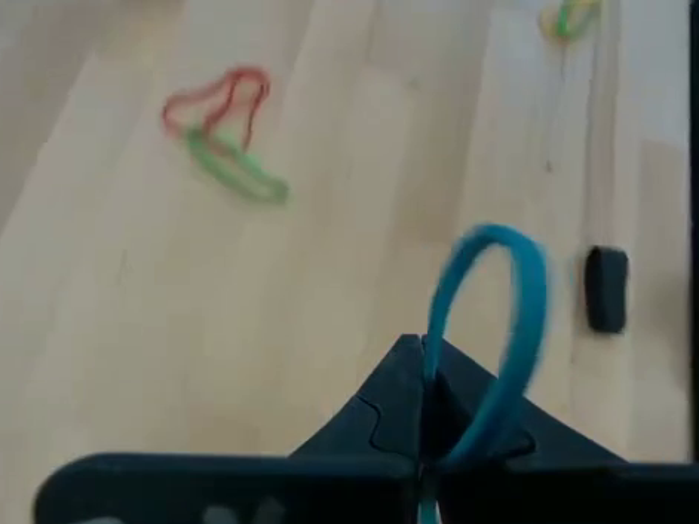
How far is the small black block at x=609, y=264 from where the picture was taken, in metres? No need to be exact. Close to 0.33 metres.
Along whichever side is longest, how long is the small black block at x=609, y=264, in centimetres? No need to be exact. 6 centimetres, roughly.
